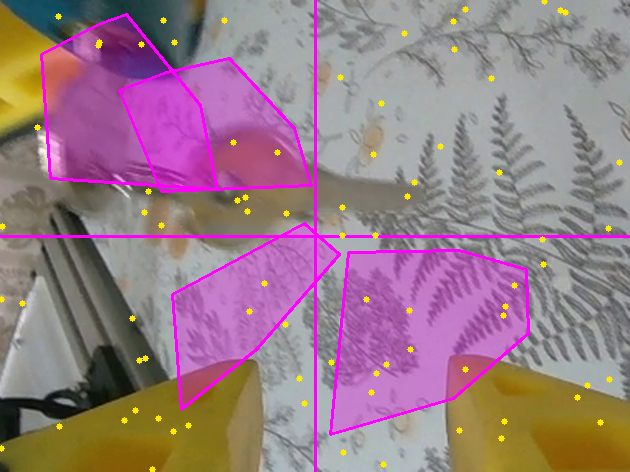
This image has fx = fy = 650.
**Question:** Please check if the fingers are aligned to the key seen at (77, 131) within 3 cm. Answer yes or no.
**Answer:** no

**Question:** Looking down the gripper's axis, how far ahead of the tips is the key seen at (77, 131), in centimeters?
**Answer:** 0.8

